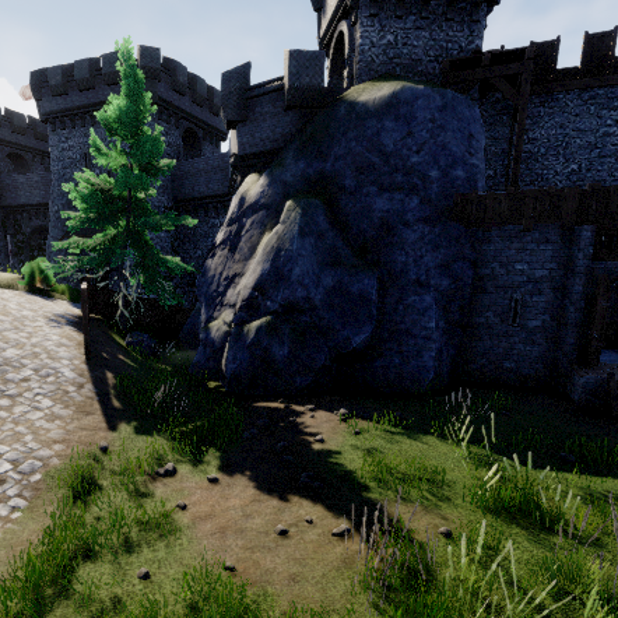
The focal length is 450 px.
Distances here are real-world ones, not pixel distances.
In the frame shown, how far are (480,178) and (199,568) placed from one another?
14.5 meters

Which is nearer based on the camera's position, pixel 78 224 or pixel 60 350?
pixel 60 350

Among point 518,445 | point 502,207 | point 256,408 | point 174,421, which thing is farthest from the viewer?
point 502,207

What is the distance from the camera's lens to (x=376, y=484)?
7.49 metres

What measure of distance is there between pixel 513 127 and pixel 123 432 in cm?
1971

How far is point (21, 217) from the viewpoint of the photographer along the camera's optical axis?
130 ft

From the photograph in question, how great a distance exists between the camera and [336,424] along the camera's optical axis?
10.3 meters

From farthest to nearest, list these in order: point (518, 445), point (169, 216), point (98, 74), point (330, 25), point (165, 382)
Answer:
1. point (98, 74)
2. point (330, 25)
3. point (169, 216)
4. point (165, 382)
5. point (518, 445)

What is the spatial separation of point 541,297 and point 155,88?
90.0 feet

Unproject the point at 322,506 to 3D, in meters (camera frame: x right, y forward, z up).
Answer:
(0.20, 6.91, -3.17)

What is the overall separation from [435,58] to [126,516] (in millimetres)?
19782

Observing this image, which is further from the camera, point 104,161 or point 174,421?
point 104,161

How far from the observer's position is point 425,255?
14489 mm

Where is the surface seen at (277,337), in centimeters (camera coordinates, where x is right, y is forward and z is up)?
(-97, 1313, -89)

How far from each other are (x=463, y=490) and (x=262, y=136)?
52.7 feet

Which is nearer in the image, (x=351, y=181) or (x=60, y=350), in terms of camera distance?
(x=60, y=350)

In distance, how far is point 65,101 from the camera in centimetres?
3243

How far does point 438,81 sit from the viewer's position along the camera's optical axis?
19.5 metres

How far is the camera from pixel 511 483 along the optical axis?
24.7 ft

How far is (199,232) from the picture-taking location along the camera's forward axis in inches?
1283

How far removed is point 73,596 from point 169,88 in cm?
3384

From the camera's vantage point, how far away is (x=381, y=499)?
6.99m

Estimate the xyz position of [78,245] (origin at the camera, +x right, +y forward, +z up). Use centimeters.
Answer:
(-932, 1742, 254)
